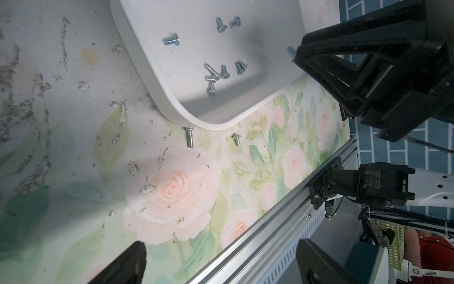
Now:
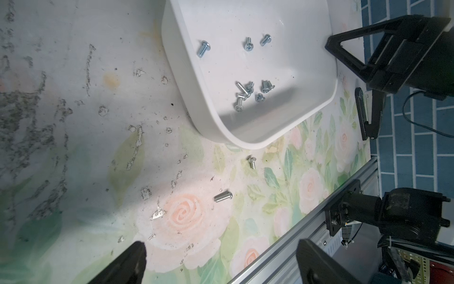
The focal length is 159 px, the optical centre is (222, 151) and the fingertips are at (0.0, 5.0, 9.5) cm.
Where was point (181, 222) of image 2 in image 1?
[171, 197]
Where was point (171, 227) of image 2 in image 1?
[161, 201]
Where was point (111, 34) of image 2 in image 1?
[85, 8]
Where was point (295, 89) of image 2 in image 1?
[268, 71]
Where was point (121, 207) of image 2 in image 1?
[109, 182]
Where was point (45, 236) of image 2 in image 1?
[34, 211]
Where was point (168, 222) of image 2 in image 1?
[157, 196]
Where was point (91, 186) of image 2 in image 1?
[77, 161]
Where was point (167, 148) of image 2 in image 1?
[152, 124]
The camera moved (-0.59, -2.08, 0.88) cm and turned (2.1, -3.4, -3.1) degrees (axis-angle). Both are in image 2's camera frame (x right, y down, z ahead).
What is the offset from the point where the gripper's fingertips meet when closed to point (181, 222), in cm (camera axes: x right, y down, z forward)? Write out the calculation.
In image 1: (171, 197)
Lens distortion: small
With the camera's turn undone = (171, 197) rotated by (-2.1, 3.4, 3.1) degrees = (178, 200)
Shift in y = 200 - 222 = -22 px
Pixels from centre = 200 - 151 = 49 px
Depth = (focal length × move down - pixels from centre × move ahead) / shift = (159 × (-2.08) - 49 × 0.88) / (-22) = (-330.72 - 43.12) / (-22) = -373.84 / (-22) = 17.0 cm
Right of the camera ≈ -4.3 cm
Down from the camera ≈ 7.2 cm
Offset = (right, down, depth) - fingertips = (-4.3, 7.2, 17.0) - (0.0, 5.0, 9.5) = (-4.3, 2.2, 7.5) cm
Between the fingers? no
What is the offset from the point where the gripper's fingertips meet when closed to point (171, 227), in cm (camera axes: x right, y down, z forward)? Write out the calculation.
In image 1: (161, 201)
Lens distortion: small, but non-square pixels can throw off triangulation
Estimated depth ≈ 17.1 cm
Right of the camera ≈ -5.4 cm
Down from the camera ≈ 7.7 cm
Offset = (right, down, depth) - fingertips = (-5.4, 7.7, 17.1) - (0.0, 5.0, 9.5) = (-5.4, 2.7, 7.6) cm
Between the fingers? no
